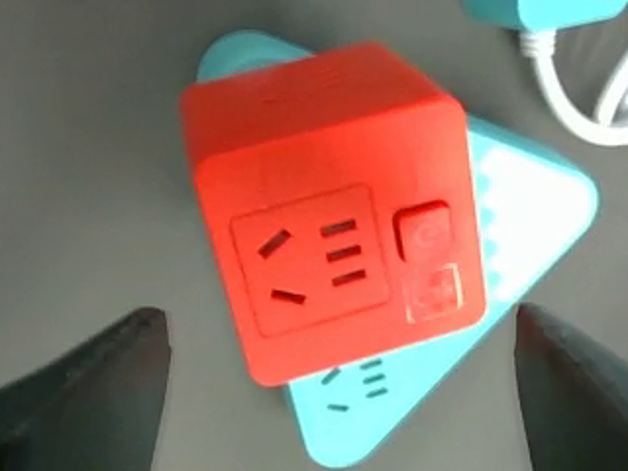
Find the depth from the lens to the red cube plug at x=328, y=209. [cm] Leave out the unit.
17
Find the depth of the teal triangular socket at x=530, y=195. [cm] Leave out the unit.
25
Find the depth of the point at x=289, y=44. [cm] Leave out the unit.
23
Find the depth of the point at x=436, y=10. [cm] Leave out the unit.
26
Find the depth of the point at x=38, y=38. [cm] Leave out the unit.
21
